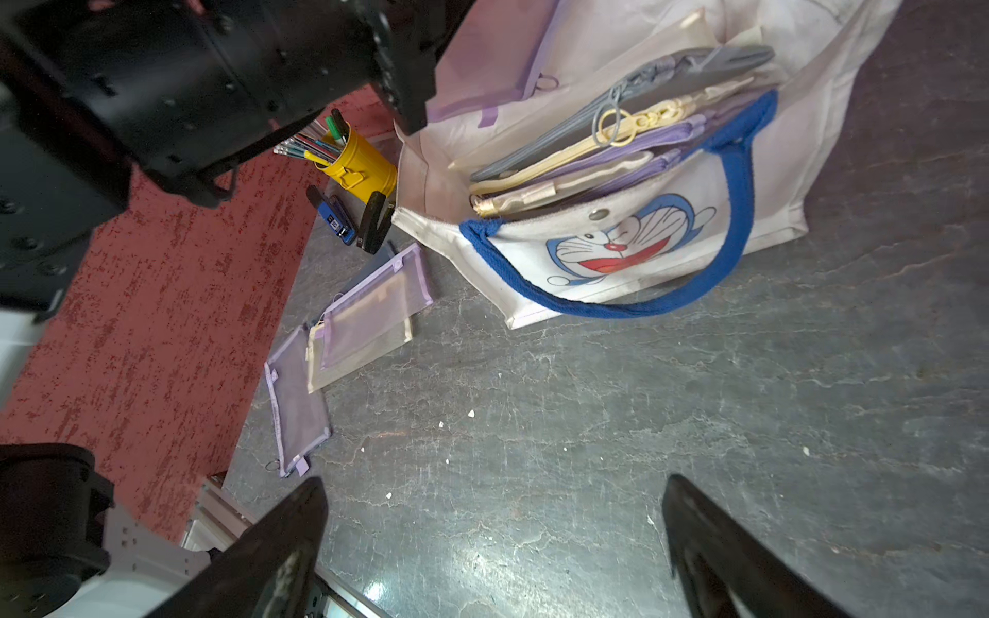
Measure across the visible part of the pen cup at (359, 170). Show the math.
Actual size ≈ 8.7 cm
Edges: (344, 188), (377, 152)
Size in pixels = sqrt((377 - 344)^2 + (188 - 152)^2) = 49 px
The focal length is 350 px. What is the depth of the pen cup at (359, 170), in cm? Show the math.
Distance from the camera = focal length * actual size / size in pixels = 350 * 8.7 / 49 = 62.1 cm
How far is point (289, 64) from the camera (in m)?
0.15
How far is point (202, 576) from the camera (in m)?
0.06
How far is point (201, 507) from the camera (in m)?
0.67
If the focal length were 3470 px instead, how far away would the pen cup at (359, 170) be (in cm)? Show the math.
Distance from the camera = focal length * actual size / size in pixels = 3470 * 8.7 / 49 = 616.1 cm
